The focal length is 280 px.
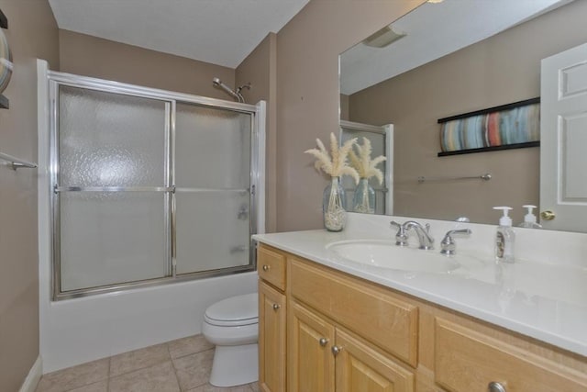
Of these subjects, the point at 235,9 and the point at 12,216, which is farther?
the point at 235,9

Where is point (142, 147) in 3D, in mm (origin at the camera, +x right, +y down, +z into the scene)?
(-1111, -358, 2082)

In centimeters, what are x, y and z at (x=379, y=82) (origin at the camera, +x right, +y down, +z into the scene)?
(45, -59, 147)

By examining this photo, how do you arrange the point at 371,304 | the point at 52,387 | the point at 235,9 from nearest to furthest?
the point at 371,304, the point at 52,387, the point at 235,9

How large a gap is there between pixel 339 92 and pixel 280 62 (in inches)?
30.9

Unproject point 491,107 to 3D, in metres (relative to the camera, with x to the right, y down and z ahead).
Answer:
(0.72, -0.32, 1.03)

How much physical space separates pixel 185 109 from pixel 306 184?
1.15 meters

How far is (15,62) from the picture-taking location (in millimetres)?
1294

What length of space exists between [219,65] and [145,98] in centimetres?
107

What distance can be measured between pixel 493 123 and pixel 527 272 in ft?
1.76

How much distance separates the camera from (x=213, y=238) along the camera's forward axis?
7.73ft

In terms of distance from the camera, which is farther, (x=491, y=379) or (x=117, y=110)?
(x=117, y=110)

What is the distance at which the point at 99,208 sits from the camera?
196 centimetres

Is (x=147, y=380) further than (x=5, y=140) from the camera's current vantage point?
Yes

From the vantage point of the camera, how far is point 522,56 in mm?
942

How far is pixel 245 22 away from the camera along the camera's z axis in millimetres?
2113

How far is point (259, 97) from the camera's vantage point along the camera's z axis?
96.9 inches

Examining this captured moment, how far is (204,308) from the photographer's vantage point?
2.15m

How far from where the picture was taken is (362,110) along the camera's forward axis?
1.56 meters

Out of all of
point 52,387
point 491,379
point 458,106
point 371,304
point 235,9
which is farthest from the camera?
point 235,9

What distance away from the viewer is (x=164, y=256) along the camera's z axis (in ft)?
7.01

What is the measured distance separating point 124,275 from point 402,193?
194 centimetres

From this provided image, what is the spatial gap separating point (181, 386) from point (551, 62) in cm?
213
